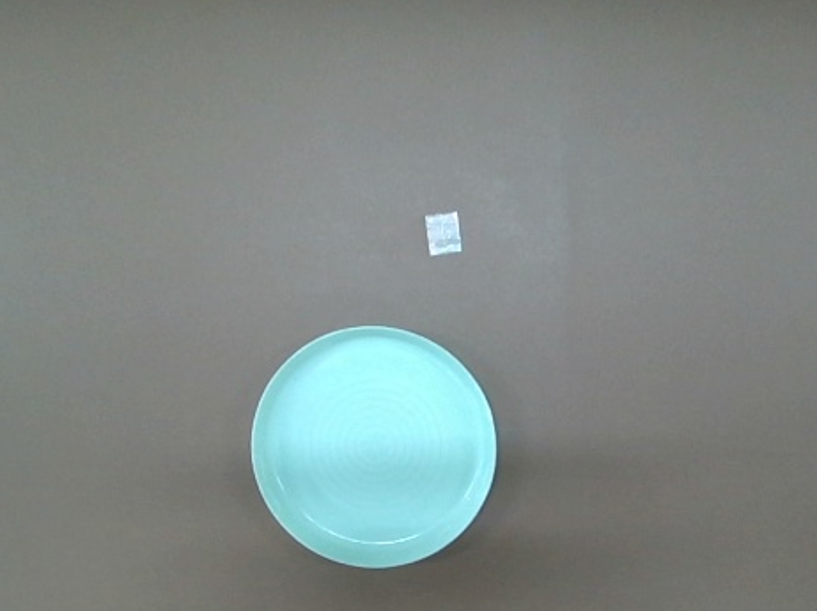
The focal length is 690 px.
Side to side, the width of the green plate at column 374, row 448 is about 18.5 centimetres.
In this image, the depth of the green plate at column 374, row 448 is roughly 52.9 centimetres.
